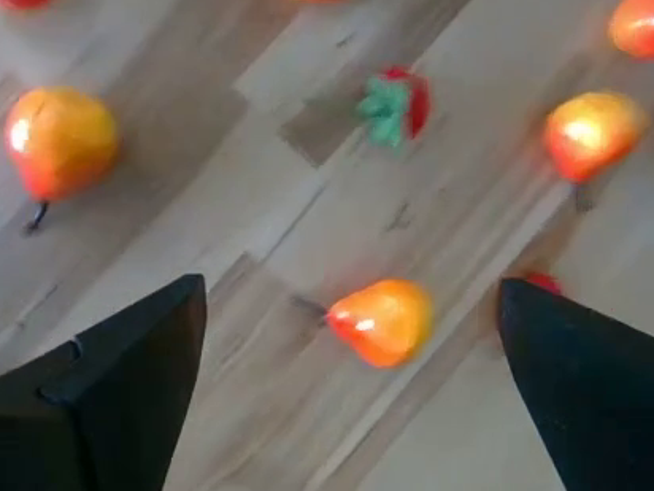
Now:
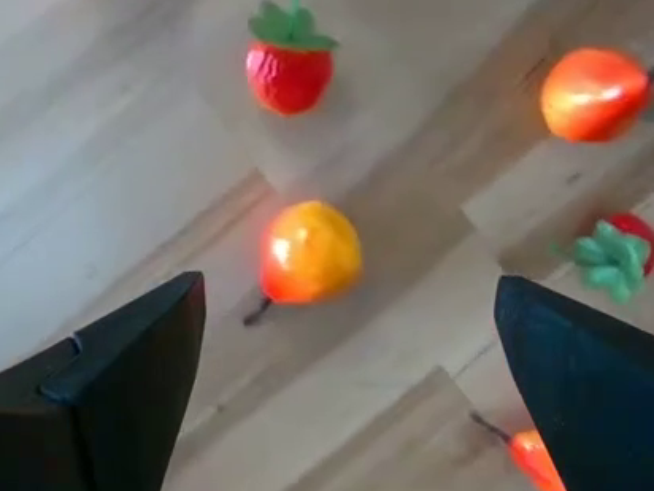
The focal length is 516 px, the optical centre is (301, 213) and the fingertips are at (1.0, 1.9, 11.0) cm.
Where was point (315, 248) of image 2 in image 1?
[42, 121]
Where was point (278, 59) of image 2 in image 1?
out of view
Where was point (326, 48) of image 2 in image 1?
out of view
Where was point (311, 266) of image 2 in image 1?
[41, 141]
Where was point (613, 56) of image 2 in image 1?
out of view
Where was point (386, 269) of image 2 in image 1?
[168, 157]
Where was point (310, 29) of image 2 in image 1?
out of view
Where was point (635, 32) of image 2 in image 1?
out of view
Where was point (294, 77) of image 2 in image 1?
out of view
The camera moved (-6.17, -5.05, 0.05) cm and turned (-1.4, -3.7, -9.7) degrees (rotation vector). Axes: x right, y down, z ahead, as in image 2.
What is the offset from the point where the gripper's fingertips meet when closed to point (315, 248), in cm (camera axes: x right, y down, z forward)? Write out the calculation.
Match in image 1: (42, 121)
Lens distortion: small
Corrected for the turn = (42, 121) rotated by (1.4, 3.7, 9.7) degrees = (101, 72)
Shift in x = 101 - 315 = -214 px
Pixels from centre = 101 - 301 = -200 px
Depth = (focal length * move right - pixels from centre * move ahead) / shift = (516 * (-6.17) - (-200) * 0.05) / (-214) = (-3183.72 - (-10)) / (-214) = -3173.72 / (-214) = 14.8 cm
Right of the camera = (x - centre x) * depth / focal length = (315 - 301) * 14.8 / 516 = 0.4 cm
Down from the camera = (y - centre y) * depth / focal length = (248 - 213) * 14.8 / 516 = 1.0 cm
From the fingertips = (right, down, depth) - fingertips = (0.4, 1.0, 14.8) - (1.0, 1.9, 11.0) = (-0.6, -0.9, 3.8) cm
Would closing now pinch that exact spot? no
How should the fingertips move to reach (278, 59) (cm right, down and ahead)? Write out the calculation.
Match in image 1: out of view, so can't triangulate
Depth: about 15.0 cm
Right of the camera = (x - centre x) * depth / focal length = (278 - 301) * 15.0 / 516 = -0.7 cm
Down from the camera = (y - centre y) * depth / focal length = (59 - 213) * 15.0 / 516 = -4.5 cm
From the fingertips = (right, down, depth) - fingertips = (-0.7, -4.5, 15.0) - (1.0, 1.9, 11.0) = (-1.7, -6.4, 4.0) cm
Would closing now pinch that exact spot? no
